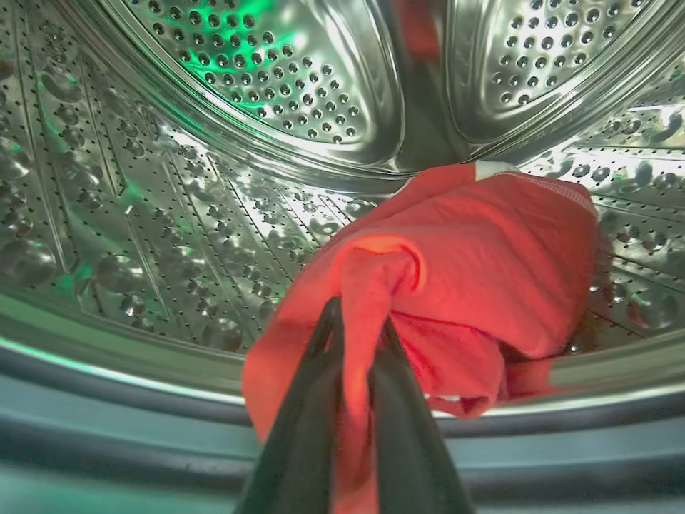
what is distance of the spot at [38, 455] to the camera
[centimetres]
12.3
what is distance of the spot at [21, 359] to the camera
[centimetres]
13.2
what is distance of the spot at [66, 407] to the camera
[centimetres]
13.6
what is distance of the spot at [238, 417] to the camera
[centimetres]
15.7
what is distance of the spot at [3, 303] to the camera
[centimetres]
13.7
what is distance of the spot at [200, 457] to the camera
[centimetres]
14.8
